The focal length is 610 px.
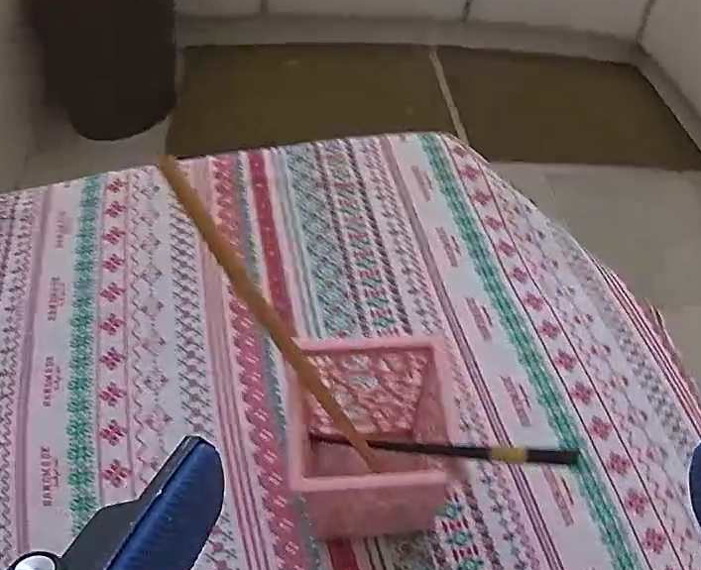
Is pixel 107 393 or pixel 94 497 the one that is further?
pixel 107 393

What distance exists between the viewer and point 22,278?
44.0 centimetres

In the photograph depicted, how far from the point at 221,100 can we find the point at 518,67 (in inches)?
24.14

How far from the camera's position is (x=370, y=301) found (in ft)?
1.442

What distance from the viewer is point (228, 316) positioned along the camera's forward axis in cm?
42.6

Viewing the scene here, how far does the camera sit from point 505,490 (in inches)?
13.70

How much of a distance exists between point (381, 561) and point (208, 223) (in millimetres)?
207

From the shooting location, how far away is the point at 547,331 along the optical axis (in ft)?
1.407

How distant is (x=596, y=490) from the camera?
347 millimetres

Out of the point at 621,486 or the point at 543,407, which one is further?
the point at 543,407

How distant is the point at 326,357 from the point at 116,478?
6.42 inches

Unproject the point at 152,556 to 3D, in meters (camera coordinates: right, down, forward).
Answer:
(-0.033, 0.042, 0.087)

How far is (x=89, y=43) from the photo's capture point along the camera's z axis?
830 millimetres

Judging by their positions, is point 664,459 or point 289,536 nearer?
point 289,536

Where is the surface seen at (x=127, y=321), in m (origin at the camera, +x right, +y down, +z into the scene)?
(-0.161, 0.026, 0.419)

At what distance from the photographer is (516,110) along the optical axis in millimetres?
1089

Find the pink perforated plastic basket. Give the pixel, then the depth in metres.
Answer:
(371, 505), 0.278 metres

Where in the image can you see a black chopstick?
(460, 451)

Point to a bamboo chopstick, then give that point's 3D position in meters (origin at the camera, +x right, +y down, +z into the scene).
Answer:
(253,295), at (-0.042, 0.005, 0.261)

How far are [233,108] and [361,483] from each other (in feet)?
2.992
